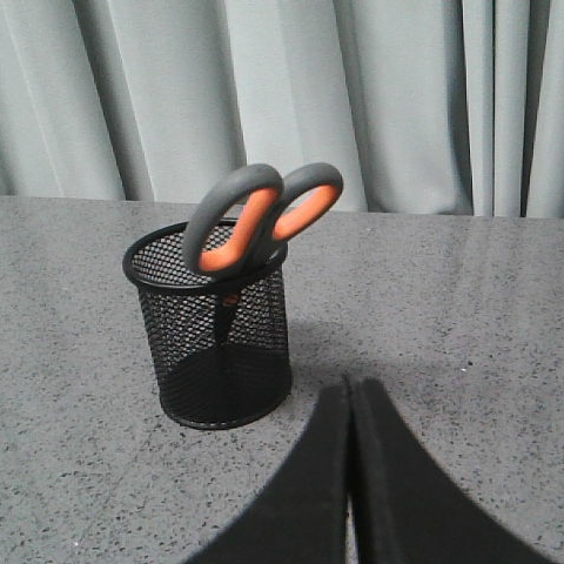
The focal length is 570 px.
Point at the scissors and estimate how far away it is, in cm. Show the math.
Position in the image: (263, 228)
Opposite edges: (188, 268), (312, 163)
Size in the image = sqrt((312 - 188)^2 + (268 - 163)^2) = 162 px
True size: about 7.3 cm
Distance = focal length * true size / size in the image = 570 * 7.3 / 162 = 25.7 cm
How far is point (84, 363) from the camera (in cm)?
38.9
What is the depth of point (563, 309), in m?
0.430
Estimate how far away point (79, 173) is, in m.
0.668
